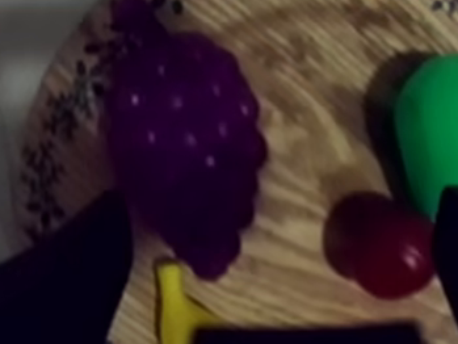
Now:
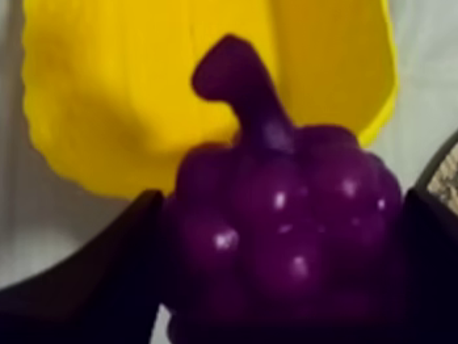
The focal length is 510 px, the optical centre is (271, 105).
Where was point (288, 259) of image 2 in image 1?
moved
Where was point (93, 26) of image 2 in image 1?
out of view
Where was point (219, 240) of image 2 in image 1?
moved
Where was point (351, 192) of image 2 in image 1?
moved
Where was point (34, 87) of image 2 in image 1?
out of view
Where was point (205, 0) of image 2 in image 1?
out of view
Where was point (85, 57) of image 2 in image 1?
out of view
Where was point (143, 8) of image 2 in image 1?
out of view
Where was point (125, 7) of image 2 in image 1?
out of view
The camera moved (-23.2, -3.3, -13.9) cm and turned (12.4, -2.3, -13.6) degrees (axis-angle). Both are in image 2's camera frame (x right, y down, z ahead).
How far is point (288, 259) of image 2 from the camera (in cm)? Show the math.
Same point in image 1: it moved, so can't triangulate
Estimated depth ~ 10.3 cm
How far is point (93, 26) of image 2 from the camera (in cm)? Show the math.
Same point in image 1: out of view, so can't triangulate
Estimated depth ~ 34.1 cm
